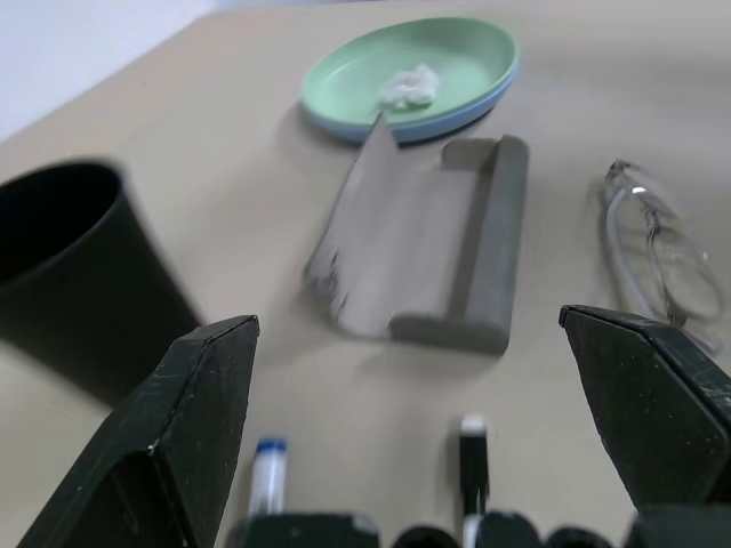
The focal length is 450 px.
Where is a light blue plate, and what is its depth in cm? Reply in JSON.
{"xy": [463, 118], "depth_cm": 32.9}
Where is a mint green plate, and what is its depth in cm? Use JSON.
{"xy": [458, 59], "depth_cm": 40.3}
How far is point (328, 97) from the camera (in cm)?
39.9
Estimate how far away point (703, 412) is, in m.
0.06
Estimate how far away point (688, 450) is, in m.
0.06
